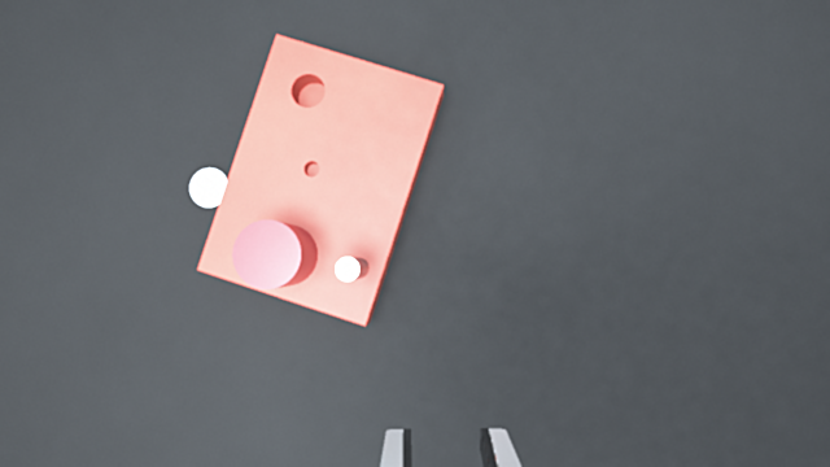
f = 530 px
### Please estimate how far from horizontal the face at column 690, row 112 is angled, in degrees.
roughly 0 degrees

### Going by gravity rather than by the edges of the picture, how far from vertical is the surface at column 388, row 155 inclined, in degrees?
roughly 90 degrees

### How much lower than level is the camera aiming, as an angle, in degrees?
roughly 86 degrees

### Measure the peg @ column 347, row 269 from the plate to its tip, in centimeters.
roughly 3.5 cm

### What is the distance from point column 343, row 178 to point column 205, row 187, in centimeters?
roughly 8.4 cm

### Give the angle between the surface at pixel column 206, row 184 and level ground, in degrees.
roughly 0 degrees

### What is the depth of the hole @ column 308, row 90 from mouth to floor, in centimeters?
roughly 1.5 cm

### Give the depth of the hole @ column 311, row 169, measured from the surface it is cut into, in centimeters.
roughly 0.8 cm

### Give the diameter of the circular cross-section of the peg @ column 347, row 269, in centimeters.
roughly 1.1 cm

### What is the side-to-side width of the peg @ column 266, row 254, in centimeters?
roughly 3.3 cm

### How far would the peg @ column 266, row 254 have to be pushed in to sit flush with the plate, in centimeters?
roughly 3.5 cm

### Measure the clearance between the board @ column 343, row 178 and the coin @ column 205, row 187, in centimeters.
roughly 0.4 cm

